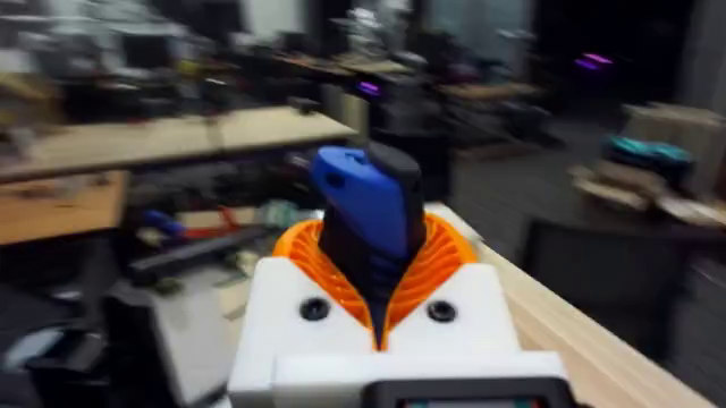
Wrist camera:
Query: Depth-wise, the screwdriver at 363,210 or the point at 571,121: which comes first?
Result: the screwdriver at 363,210
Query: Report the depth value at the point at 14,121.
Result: about 1.96 m
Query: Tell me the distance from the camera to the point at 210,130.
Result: about 2.22 m
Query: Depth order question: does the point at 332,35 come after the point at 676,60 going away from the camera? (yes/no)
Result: yes
